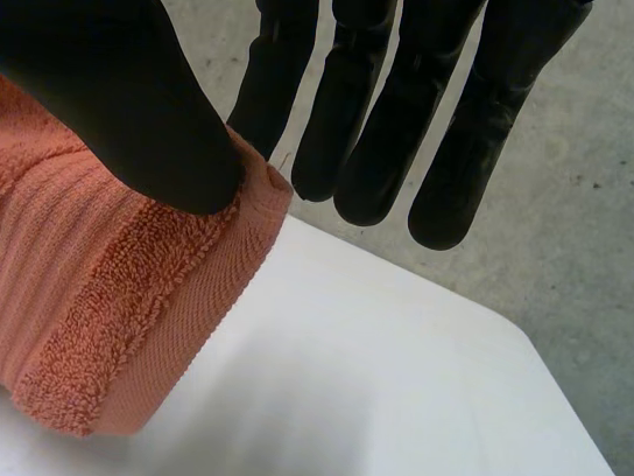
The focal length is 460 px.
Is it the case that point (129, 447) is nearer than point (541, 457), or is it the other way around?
point (129, 447)

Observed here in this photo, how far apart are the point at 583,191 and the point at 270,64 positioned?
0.588 metres

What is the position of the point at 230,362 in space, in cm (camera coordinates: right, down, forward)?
(-5.4, 7.6, 28.1)

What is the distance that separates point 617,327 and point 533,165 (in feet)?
0.841

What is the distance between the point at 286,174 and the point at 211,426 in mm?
475

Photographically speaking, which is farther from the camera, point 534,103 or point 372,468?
point 534,103

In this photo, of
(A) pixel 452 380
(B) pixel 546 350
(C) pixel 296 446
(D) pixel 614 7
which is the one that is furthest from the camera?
(B) pixel 546 350

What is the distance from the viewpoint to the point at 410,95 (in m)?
0.129

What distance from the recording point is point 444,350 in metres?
0.447

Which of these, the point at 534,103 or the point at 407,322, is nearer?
the point at 407,322

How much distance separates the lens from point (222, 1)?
61.8 cm

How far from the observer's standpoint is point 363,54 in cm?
14.0

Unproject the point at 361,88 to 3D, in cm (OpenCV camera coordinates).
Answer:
(1.4, -4.7, 14.3)

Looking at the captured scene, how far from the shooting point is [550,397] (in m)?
0.465

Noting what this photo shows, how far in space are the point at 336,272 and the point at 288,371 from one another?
23.2cm

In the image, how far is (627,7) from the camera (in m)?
0.552

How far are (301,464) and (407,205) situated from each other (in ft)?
1.529

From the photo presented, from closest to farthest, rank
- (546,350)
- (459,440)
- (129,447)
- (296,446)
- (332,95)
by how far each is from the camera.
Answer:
(332,95) → (129,447) → (296,446) → (459,440) → (546,350)

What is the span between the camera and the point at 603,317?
2.116 ft

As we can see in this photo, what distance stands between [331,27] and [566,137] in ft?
1.099

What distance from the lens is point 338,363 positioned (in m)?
0.334

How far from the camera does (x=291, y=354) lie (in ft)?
1.046

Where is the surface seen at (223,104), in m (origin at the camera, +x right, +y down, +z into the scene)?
(-0.135, -0.192, 0.652)
